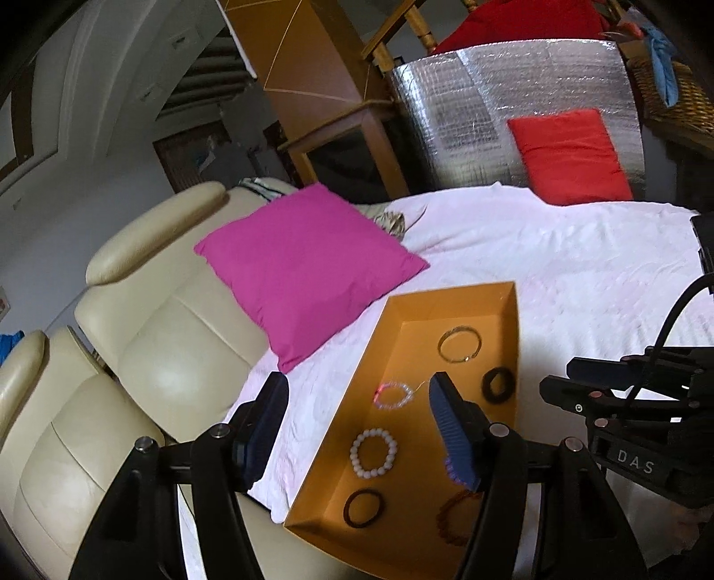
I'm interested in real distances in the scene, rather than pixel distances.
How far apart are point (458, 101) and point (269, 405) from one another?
1.153 m

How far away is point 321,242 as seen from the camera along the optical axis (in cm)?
55.1

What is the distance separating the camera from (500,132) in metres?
0.790

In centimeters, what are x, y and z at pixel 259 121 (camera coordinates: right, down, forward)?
(-184.1, -349.7, 407.6)

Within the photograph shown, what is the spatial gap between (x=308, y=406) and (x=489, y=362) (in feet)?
0.900

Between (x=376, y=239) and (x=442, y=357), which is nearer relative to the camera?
(x=442, y=357)

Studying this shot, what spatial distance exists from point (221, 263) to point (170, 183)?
13.952 feet

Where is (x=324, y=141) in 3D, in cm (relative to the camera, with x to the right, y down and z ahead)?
(-12.3, -63.8, 91.5)

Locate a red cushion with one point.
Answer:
(574, 156)

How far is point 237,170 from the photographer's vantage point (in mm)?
3792

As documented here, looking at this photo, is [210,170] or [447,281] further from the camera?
[210,170]

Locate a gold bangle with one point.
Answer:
[460, 345]

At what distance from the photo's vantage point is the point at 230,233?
54.4 centimetres

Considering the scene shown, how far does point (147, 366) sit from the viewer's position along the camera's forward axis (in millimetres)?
438

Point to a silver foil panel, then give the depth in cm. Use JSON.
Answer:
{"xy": [491, 103], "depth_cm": 72.5}

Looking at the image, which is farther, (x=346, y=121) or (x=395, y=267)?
(x=346, y=121)

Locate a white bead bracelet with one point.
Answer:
(374, 453)

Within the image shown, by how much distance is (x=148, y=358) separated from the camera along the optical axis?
44.3 centimetres

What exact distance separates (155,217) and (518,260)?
0.878 metres

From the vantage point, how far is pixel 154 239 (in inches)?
21.87

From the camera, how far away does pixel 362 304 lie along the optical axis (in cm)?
54.3

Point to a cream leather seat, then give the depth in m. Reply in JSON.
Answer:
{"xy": [170, 339], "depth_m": 0.472}

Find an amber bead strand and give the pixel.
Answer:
(455,513)
